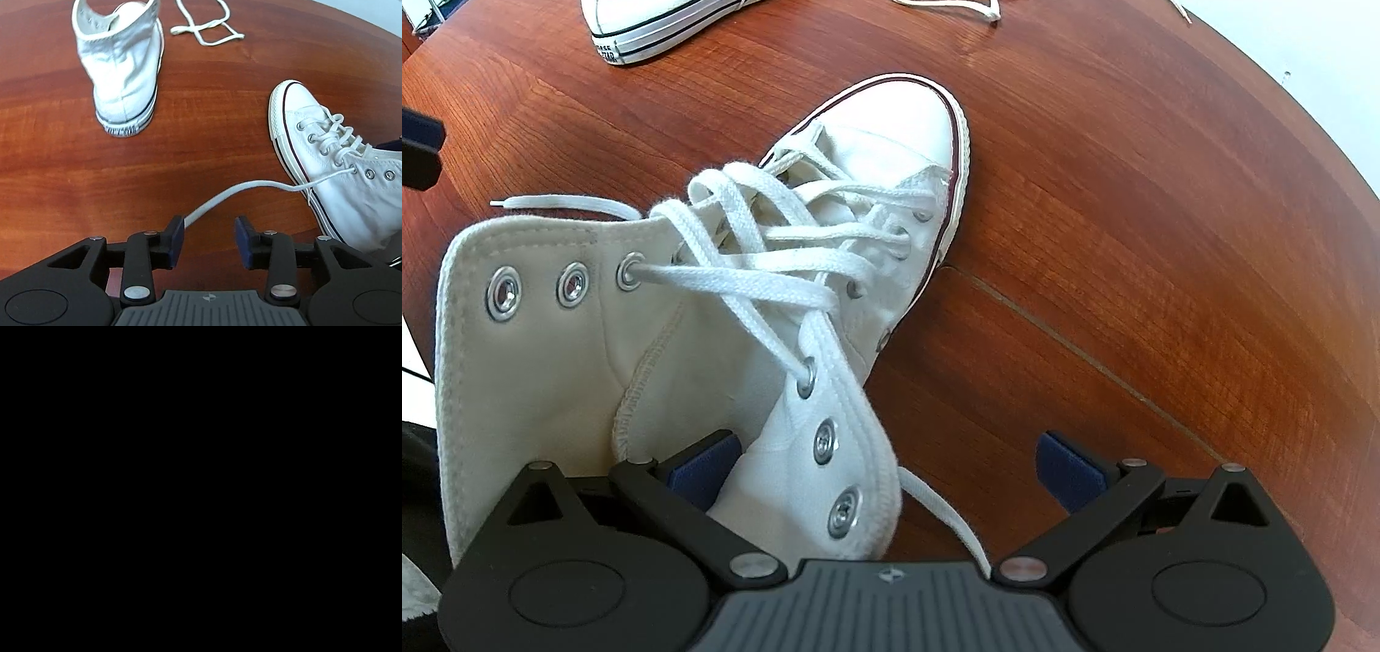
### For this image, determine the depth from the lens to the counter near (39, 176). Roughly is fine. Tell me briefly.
Estimated at 9 in.

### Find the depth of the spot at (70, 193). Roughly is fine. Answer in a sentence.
The camera is 9 in from the spot at (70, 193).

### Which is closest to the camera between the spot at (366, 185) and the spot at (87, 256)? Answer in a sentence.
The spot at (87, 256) is closer.

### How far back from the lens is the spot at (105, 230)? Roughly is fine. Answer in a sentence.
The camera is 9 in from the spot at (105, 230).

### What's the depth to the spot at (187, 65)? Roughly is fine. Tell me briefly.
Close to 13 in.

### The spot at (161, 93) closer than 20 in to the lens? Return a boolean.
True

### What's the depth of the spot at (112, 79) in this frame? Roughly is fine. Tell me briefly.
Roughly 8 in.

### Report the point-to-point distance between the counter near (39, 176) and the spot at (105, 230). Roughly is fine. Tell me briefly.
~4 in

